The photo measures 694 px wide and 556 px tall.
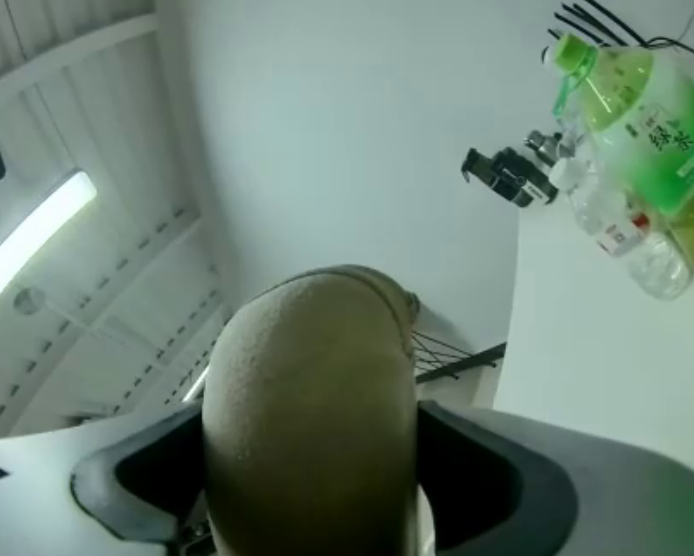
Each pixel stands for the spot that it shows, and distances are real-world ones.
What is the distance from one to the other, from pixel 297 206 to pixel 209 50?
99.0cm

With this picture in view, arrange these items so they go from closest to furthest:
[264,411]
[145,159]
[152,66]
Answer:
[264,411] → [152,66] → [145,159]

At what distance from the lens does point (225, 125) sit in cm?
127.8

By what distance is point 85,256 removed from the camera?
4.331 ft

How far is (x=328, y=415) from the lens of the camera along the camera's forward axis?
0.079 meters

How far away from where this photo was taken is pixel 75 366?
1.542 m

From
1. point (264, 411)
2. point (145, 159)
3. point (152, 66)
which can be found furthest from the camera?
point (145, 159)

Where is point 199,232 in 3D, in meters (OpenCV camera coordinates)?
(-1.528, -0.484, 2.411)

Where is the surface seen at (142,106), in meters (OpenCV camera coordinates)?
(-1.281, -1.134, 1.177)

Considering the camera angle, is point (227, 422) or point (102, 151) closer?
point (227, 422)

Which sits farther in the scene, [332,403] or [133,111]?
[133,111]

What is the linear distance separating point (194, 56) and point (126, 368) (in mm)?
3158

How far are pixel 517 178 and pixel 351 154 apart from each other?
727mm

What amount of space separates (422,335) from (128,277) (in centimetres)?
241.2

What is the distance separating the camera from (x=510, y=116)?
0.731m

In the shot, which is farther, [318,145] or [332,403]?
[318,145]

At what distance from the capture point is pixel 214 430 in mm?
78

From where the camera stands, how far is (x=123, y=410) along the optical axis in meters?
2.463

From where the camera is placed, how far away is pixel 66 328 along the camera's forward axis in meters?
1.366

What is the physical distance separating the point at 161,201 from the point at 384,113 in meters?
1.888

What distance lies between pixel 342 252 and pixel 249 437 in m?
1.605

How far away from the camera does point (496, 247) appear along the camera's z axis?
1.149m

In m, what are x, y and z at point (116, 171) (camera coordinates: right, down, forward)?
(-1.525, -0.732, 1.265)
